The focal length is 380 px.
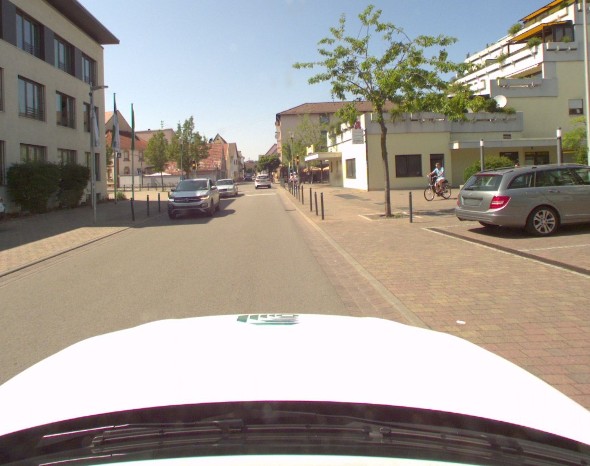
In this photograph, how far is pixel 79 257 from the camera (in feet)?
25.4

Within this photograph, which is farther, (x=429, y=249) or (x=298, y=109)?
(x=298, y=109)

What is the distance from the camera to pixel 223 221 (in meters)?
13.2

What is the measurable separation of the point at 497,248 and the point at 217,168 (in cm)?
5551

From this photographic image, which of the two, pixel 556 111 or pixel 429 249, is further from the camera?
pixel 556 111

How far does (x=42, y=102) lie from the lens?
18.4 m

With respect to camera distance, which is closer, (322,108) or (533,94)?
(533,94)

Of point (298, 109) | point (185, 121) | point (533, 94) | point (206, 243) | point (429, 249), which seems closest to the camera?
point (429, 249)

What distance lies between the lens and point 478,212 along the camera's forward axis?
872cm

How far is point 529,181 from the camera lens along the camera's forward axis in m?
8.45

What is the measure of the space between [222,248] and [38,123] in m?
16.3

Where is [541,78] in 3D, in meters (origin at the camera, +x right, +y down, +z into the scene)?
(18.73, -11.70, 29.35)

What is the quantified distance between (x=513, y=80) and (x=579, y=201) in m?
25.6

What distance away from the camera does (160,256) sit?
24.7ft

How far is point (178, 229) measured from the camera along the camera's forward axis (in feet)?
37.5

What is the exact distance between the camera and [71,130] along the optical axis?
21432 millimetres

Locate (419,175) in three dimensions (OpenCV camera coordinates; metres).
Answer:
(8.56, -4.07, 27.13)

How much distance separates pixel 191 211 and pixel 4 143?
9.54 metres

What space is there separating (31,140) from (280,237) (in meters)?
15.6

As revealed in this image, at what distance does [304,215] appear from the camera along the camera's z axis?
48.9ft

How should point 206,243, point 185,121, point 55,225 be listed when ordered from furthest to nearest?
point 185,121, point 55,225, point 206,243

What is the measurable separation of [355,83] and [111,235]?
9118 millimetres

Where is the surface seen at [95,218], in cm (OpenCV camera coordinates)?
(-855, -60, 1564)
